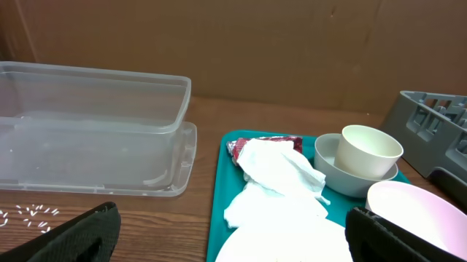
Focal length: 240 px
**Question:** To withdraw sideways from the tub located at (88, 124), should the gripper move to the left or to the right?
**Answer:** right

**Question:** The tub located at (88, 124) doesn't move. Which direction in the frame, up or down, does the plate located at (277, 248) have to travel to reach it?
**Answer:** up

**Question:** Going by the photo, to move the plate located at (277, 248) to where the tub located at (88, 124) is, would you go right or left?
**Answer:** left

